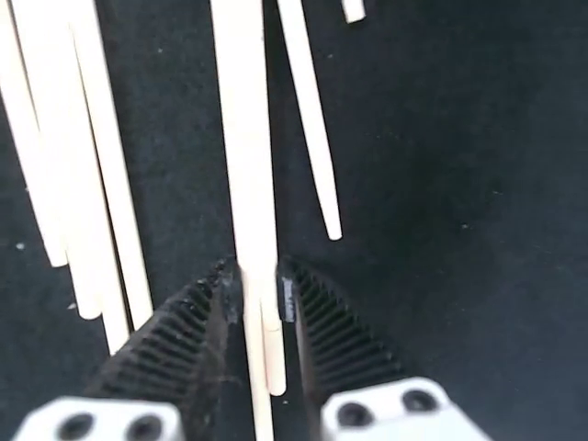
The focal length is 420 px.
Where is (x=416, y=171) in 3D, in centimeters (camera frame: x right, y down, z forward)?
(4.2, -1.4, 13.6)

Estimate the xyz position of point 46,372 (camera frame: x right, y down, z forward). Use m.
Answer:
(-0.073, 0.048, 0.126)

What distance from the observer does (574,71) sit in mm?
141

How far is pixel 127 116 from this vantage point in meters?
0.111

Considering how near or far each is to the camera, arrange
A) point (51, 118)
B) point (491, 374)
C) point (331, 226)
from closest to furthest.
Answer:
point (51, 118) → point (331, 226) → point (491, 374)

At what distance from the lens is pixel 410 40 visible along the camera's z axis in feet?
0.406

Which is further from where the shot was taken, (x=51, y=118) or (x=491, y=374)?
(x=491, y=374)

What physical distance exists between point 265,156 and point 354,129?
0.096 feet

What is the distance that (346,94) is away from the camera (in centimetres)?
12.3

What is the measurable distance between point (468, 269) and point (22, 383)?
0.495 ft

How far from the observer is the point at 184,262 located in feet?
0.414

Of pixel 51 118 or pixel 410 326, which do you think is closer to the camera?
pixel 51 118

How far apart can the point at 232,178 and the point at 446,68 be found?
0.074 m

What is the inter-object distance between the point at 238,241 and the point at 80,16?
0.230 ft

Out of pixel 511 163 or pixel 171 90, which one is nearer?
pixel 171 90

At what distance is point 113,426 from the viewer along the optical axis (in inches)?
2.77

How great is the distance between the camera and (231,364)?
13.6cm

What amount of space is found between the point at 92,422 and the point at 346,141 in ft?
0.312

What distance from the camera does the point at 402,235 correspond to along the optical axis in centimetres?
14.1

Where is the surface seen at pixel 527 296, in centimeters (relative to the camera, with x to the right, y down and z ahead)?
(9.3, 3.2, 16.3)

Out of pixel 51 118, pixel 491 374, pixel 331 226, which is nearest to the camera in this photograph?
pixel 51 118

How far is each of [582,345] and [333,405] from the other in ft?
0.521

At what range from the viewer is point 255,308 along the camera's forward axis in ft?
0.423
